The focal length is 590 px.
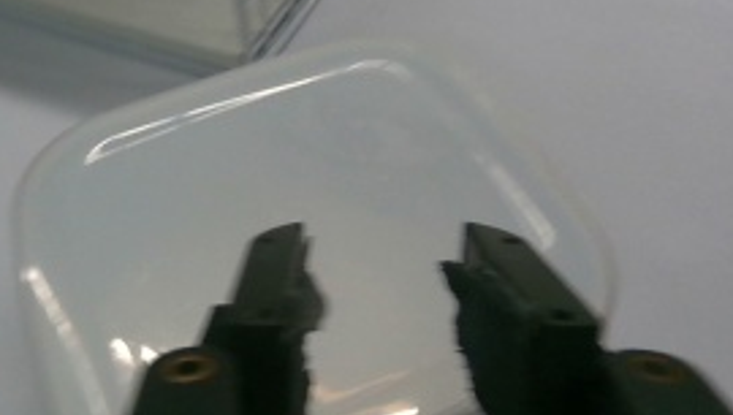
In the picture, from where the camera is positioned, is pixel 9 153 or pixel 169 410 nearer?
pixel 169 410

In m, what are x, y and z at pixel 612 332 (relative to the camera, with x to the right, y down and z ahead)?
(0.080, 0.041, 0.196)

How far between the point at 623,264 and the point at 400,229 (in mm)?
79

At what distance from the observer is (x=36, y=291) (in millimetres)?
190

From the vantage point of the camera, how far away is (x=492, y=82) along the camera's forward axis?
26.8 centimetres

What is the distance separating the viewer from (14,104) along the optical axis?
0.821ft

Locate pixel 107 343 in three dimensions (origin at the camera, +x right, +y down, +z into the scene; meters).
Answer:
(-0.083, 0.043, 0.182)

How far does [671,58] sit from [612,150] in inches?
2.82

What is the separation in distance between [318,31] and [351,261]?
0.437 feet

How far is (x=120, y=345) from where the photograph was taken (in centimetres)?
18.1

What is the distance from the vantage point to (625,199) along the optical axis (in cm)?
23.0

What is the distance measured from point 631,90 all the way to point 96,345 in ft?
0.786

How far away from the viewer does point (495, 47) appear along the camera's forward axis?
28.3 cm

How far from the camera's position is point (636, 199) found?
9.06 inches

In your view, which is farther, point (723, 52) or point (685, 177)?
point (723, 52)

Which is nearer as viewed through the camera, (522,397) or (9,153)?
(522,397)

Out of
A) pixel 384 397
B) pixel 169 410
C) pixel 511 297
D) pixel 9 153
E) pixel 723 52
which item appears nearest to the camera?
pixel 169 410

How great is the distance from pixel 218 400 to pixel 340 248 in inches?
5.66

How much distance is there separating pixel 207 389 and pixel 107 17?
246mm

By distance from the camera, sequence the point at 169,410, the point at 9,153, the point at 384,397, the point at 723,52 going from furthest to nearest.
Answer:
the point at 723,52 > the point at 9,153 > the point at 384,397 > the point at 169,410

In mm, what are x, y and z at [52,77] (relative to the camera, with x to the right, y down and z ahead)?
(-142, -59, 260)

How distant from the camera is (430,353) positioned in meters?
0.186

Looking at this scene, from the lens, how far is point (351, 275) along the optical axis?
0.658 feet
